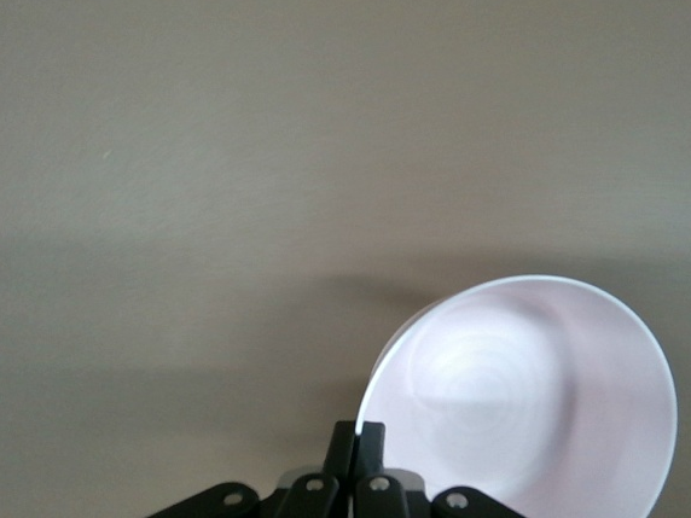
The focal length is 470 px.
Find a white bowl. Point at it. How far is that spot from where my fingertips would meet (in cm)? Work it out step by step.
Where the fingertips would meet: pixel (358, 468), depth: about 16.4 cm
White bowl: pixel (524, 389), depth: about 19.6 cm
Forward = object depth - fingertip depth = 19.6 - 16.4 = 3.2 cm
Right of the fingertips: about 6.8 cm
Down from the fingertips: about -2.1 cm
Distance = sqrt(forward^2 + right^2 + down^2) = sqrt(3.2^2 + 6.8^2 + (-2.1)^2) = 7.8 cm
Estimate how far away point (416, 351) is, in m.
0.192
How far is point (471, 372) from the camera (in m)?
0.196
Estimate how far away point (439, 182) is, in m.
0.249
